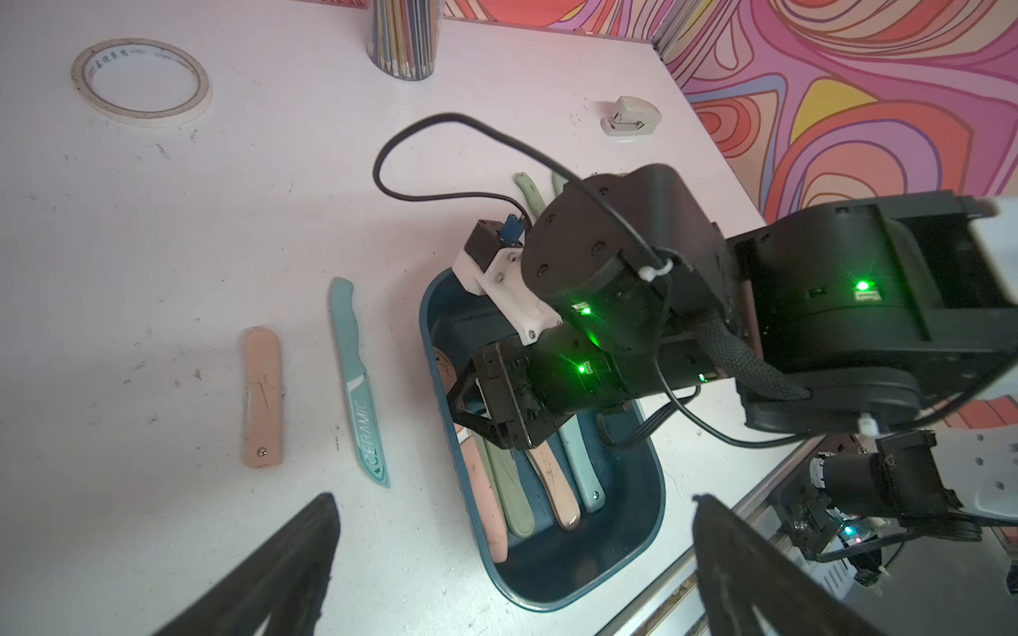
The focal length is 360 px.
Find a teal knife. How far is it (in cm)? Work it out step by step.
Pixel: (341, 292)
Edge pixels: (337, 277), (375, 482)
Size in pixels = √((375 - 337)² + (482 - 277)²) = 208 px
Actual size ≈ 16.4 cm
Depth = focal length · actual size / size in pixels = 360 · 16.4 / 208 = 28.4 cm
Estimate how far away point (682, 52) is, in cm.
74.2
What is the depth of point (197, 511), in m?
0.23
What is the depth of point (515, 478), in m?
0.30
